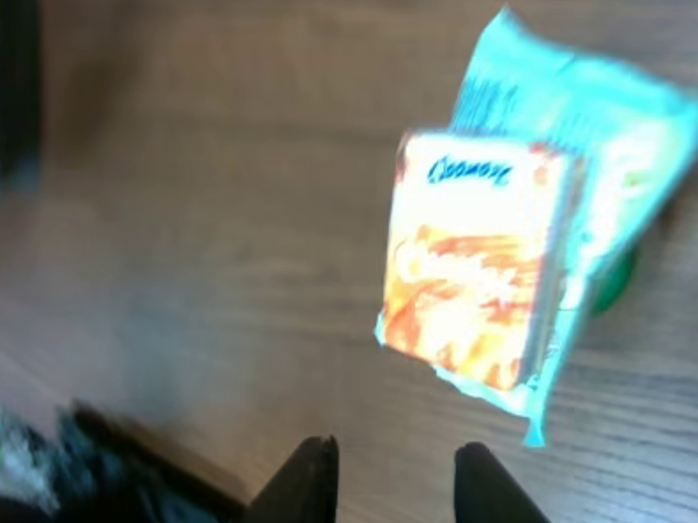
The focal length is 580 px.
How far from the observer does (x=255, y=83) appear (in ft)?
1.30

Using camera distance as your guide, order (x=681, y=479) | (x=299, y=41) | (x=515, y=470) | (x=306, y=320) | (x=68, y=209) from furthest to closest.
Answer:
(x=68, y=209) > (x=306, y=320) > (x=299, y=41) > (x=515, y=470) > (x=681, y=479)

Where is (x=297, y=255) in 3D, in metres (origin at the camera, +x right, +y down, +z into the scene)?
(-0.033, -0.004, 0.391)

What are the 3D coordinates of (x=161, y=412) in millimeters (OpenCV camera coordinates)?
(-161, 132, 514)

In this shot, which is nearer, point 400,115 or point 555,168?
point 555,168

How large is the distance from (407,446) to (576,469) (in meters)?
0.10

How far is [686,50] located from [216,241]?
0.33 m

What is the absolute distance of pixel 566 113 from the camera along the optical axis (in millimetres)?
168

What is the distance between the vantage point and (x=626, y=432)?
26.9 cm

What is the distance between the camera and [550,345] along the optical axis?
169mm

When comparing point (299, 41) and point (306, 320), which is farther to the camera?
point (306, 320)

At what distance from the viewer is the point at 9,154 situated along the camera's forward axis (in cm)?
55.4

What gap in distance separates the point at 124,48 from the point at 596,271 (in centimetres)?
44.6

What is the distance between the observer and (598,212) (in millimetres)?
162

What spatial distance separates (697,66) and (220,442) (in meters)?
0.41

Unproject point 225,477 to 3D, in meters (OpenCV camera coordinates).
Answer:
(-0.098, 0.174, 0.470)

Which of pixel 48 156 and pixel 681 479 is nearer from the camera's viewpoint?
pixel 681 479

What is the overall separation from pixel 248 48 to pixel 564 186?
0.994ft

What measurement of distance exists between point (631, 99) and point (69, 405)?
2.029 feet

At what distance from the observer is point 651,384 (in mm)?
259

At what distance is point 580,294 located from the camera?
0.542 ft

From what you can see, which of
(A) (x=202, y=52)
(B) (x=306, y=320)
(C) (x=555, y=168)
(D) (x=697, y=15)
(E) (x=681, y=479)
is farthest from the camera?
(A) (x=202, y=52)

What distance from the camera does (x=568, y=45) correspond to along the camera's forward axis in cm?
26.5
